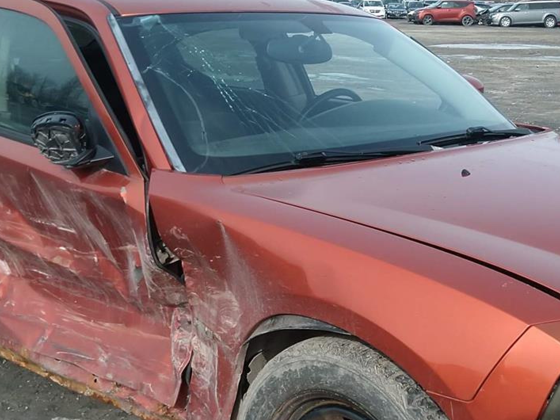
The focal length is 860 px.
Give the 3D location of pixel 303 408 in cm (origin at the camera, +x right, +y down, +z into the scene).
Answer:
(6, 54, 228)

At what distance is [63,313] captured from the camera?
10.2 feet

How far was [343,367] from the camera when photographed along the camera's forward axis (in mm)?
2078

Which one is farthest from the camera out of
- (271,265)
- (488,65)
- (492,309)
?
(488,65)

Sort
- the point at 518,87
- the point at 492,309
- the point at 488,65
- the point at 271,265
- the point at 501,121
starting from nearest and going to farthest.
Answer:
the point at 492,309, the point at 271,265, the point at 501,121, the point at 518,87, the point at 488,65

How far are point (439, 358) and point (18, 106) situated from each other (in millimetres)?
2055

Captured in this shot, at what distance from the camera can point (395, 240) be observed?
2086 mm

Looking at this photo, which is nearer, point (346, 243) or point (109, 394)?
point (346, 243)

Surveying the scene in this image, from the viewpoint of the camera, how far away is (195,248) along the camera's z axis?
252 cm

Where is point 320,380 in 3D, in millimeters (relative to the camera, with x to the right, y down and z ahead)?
(102, 433, 2143)

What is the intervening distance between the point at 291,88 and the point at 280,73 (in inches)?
3.3

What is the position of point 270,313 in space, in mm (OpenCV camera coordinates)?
(-24, 280, 2299)

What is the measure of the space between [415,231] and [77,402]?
2.15 m

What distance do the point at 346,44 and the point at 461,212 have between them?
147cm

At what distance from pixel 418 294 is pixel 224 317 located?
0.75 metres

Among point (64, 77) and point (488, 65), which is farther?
point (488, 65)

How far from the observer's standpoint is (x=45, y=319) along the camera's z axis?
320 cm

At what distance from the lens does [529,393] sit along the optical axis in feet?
5.64

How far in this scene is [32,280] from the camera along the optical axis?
10.6ft

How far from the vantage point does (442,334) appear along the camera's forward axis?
186cm

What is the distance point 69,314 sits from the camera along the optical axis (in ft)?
10.2

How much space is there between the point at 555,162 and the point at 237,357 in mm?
1264

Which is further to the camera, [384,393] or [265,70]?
[265,70]
